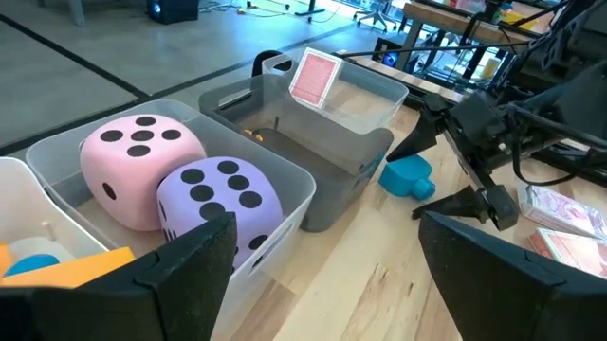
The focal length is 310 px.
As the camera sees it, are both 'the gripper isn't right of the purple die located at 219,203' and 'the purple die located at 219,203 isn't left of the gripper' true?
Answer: no
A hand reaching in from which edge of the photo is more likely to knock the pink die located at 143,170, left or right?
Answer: left
